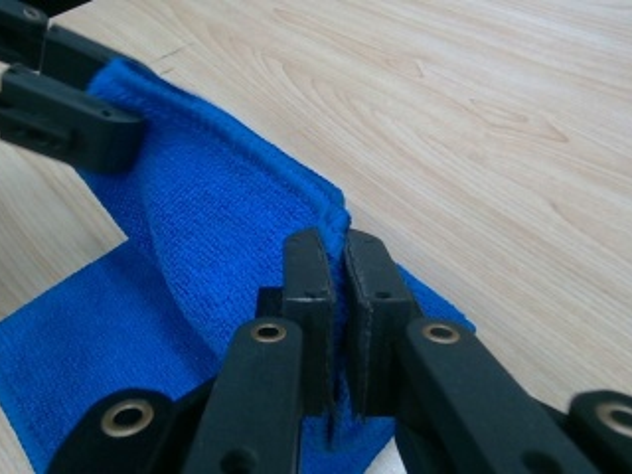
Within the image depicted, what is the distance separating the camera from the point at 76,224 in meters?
0.23

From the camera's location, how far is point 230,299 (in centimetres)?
10.5

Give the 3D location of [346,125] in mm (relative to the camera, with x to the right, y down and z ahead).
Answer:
(19, -69, 267)

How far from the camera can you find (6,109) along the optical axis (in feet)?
0.39

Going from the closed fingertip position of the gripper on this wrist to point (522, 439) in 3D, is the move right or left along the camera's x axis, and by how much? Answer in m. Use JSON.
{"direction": "right", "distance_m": 0.021}

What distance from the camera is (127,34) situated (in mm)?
356

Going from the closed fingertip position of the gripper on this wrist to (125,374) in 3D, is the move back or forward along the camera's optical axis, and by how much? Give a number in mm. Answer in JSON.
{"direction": "forward", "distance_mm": 54}

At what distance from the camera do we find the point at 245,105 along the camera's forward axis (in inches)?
11.23

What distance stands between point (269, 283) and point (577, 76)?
0.927 feet

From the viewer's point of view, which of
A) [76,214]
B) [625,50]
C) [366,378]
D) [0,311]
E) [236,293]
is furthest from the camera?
[625,50]

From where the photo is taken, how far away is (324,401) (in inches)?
3.13

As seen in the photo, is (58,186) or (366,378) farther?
(58,186)

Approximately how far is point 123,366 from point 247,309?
0.319ft

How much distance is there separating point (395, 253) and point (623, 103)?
0.18 m

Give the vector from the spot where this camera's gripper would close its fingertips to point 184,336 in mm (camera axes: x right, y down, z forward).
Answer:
(-58, 36, 65)

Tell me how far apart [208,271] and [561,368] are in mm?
144

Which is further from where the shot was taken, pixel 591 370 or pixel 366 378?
pixel 591 370

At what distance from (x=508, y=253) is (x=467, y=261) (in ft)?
0.07

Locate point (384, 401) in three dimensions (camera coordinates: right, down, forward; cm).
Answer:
(1.2, 3.0, 7.8)

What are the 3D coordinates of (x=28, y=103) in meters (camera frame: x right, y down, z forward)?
(-0.083, -0.039, 0.120)

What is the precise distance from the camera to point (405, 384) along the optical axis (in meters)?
0.07

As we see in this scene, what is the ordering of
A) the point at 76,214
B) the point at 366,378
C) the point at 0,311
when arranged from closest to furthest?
the point at 366,378 → the point at 0,311 → the point at 76,214

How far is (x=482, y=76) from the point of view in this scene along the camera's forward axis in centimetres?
29.2

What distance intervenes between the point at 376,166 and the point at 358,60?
0.11 m

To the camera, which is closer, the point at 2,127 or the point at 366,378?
the point at 366,378

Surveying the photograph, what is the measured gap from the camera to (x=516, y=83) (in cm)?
28.5

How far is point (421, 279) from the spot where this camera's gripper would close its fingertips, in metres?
0.10
